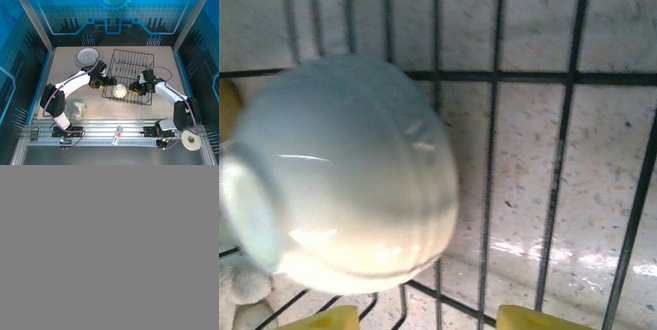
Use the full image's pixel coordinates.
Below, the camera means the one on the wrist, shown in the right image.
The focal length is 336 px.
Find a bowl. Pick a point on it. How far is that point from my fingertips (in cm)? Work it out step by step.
Where the fingertips would meet: pixel (428, 322), depth: about 9.3 cm
Bowl: pixel (341, 172), depth: about 11.1 cm
Forward = object depth - fingertip depth = 11.1 - 9.3 = 1.8 cm
Right of the fingertips: about -2.9 cm
Down from the fingertips: about -4.3 cm
Distance = sqrt(forward^2 + right^2 + down^2) = sqrt(1.8^2 + (-2.9)^2 + (-4.3)^2) = 5.5 cm
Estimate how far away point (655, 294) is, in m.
0.128
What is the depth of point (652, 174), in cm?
11.7
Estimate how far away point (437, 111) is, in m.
0.166
